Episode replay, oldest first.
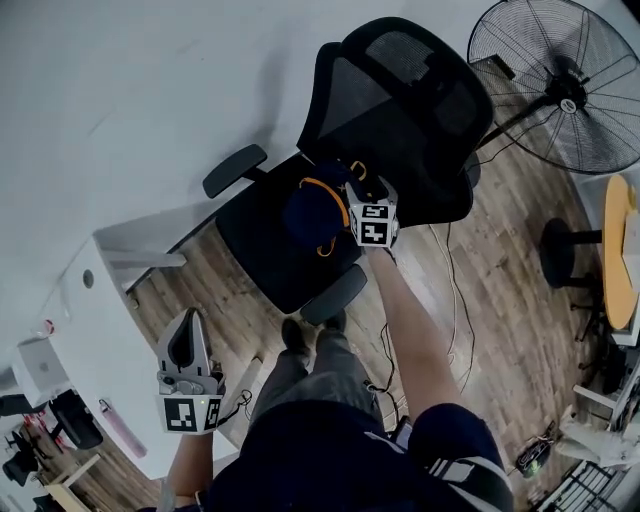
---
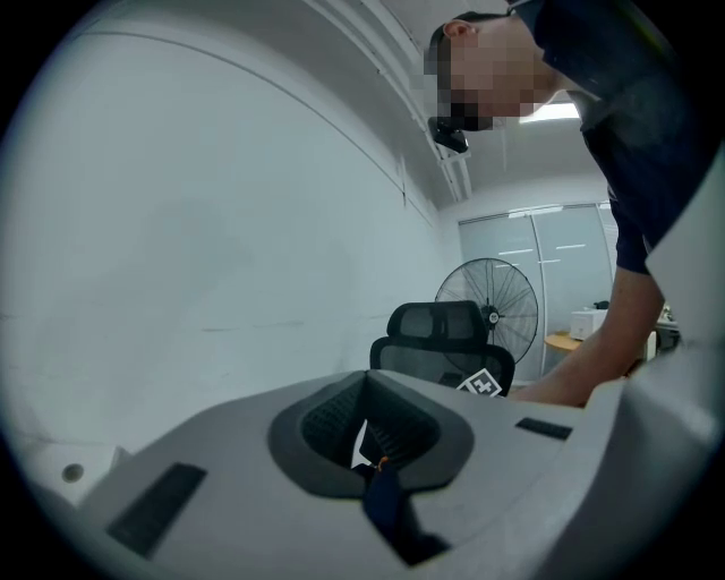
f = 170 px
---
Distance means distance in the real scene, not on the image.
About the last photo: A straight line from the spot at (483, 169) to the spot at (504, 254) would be one hundred forty-one centimetres long.
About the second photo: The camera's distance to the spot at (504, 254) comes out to one hundred ninety-two centimetres.
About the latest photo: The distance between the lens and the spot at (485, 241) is two hundred nine centimetres.
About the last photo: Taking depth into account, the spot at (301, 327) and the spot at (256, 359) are nineteen centimetres apart.
